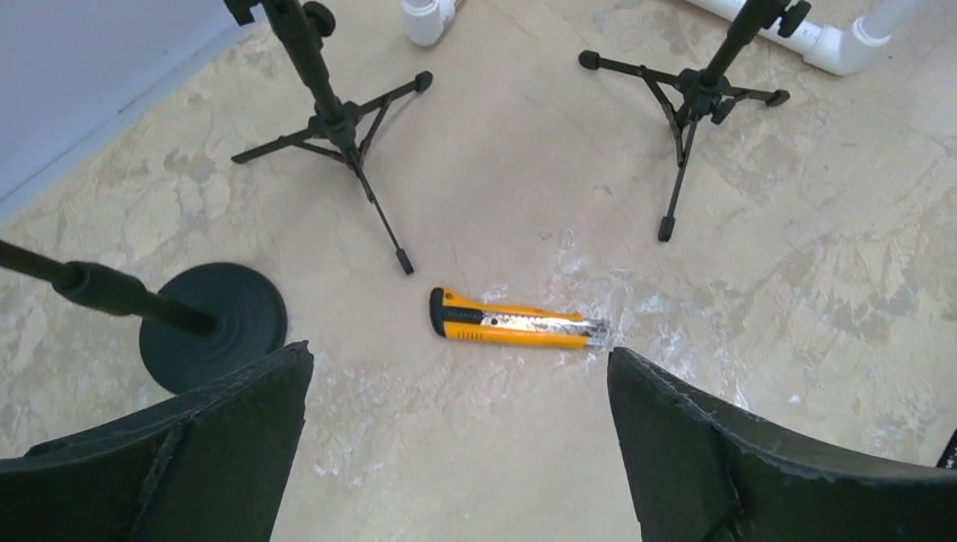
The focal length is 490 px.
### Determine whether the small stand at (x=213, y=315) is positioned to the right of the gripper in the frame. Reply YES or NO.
NO

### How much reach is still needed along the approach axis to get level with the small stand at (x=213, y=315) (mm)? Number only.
144

